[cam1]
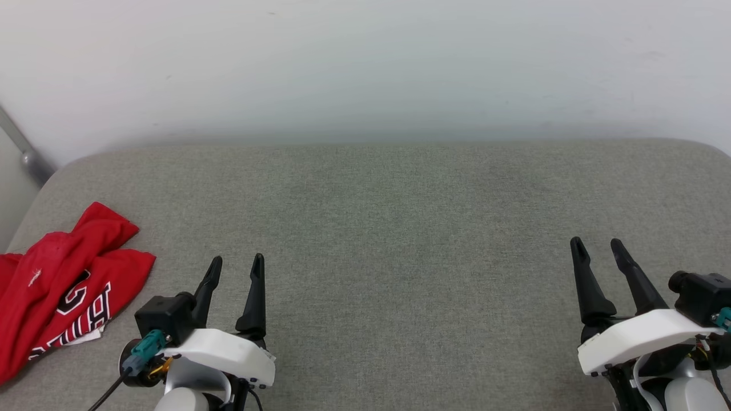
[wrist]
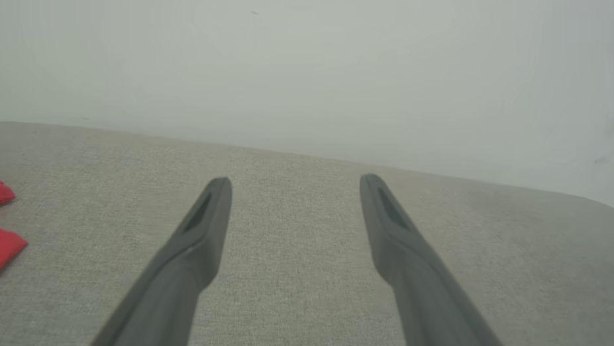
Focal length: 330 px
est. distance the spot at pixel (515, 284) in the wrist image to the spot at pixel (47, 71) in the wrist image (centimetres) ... 72.2
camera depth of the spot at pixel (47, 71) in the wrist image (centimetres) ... 52.2
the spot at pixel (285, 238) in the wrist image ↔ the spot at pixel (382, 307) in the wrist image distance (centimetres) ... 10.3
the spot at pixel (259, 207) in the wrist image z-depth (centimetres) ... 33.5
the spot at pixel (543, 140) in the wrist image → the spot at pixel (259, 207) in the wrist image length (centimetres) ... 68.0
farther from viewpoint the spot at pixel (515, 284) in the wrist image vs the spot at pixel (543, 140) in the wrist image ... spot at pixel (543, 140) in the wrist image
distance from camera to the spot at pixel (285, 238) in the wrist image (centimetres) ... 30.5
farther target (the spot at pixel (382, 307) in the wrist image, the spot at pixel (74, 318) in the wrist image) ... spot at pixel (382, 307) in the wrist image
